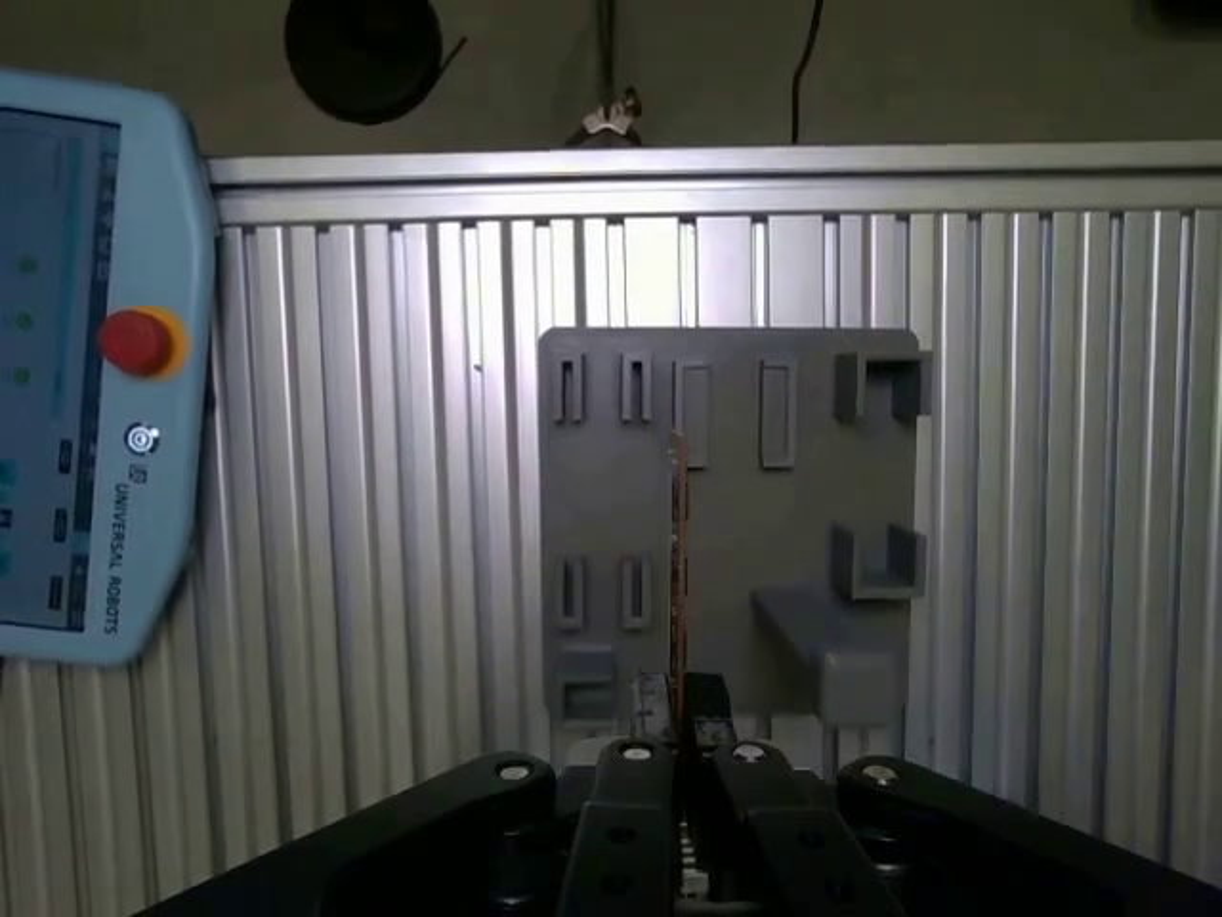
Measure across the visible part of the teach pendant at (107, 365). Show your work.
Actual span: about 29.2 cm
Edges: (107, 85), (107, 665)
Span in the image = 665 - 85 = 580 px
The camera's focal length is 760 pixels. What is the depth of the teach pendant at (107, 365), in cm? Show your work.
Depth = focal length * actual span / span in the image = 760 * 29.2 / 580 = 38.3 cm
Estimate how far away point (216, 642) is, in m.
0.42
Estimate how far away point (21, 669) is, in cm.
42.2
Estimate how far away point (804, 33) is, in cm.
117.9
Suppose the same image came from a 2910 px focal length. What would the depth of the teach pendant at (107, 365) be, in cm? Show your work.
Depth = focal length * actual span / span in the image = 2910 * 29.2 / 580 = 146.5 cm
